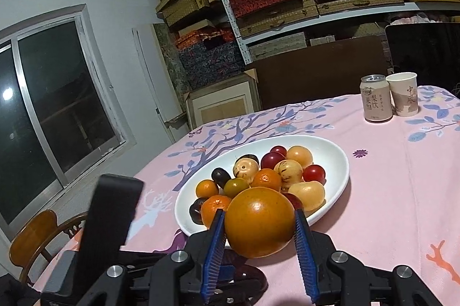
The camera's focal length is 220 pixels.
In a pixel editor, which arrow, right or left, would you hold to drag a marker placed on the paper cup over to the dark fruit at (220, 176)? left
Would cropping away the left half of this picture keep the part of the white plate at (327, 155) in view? yes
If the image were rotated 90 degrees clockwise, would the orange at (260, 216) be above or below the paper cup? above
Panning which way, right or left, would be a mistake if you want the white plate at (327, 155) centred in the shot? left
